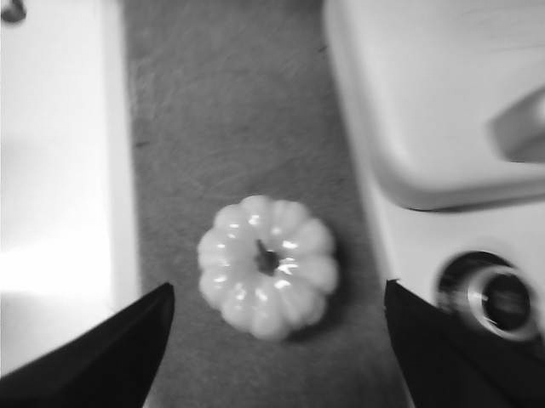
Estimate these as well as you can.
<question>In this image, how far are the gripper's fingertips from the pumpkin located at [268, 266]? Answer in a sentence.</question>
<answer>Right now, the pumpkin located at [268, 266] is 0.078 m from the gripper tips.</answer>
